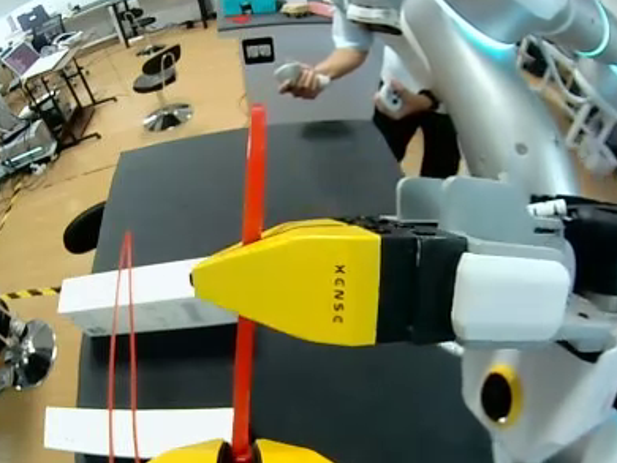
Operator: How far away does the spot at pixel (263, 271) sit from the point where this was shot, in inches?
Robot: It's roughly 3.0 in from the lens.
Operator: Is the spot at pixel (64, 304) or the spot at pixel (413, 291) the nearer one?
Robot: The spot at pixel (413, 291), it seems.
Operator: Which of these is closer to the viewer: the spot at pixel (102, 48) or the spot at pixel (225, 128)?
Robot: The spot at pixel (225, 128) is closer to the camera.
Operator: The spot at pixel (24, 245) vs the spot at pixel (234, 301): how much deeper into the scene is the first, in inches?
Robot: Looks like 58.2 in.
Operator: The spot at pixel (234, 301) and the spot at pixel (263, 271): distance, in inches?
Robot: approx 0.4 in
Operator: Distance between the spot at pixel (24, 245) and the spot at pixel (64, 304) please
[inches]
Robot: I'd say 70.9 in.
